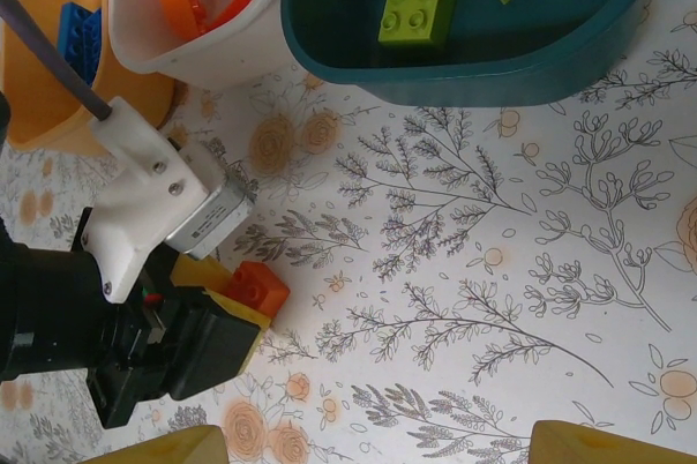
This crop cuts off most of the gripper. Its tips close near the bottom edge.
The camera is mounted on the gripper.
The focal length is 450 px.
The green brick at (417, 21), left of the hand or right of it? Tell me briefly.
Looks like right.

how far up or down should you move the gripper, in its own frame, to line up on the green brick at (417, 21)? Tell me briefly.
Move the gripper 9.1 cm up.

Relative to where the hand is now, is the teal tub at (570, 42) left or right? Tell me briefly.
right

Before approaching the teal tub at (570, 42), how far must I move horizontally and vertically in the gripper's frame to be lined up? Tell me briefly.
You'd move 6.6 cm right and 7.8 cm up.

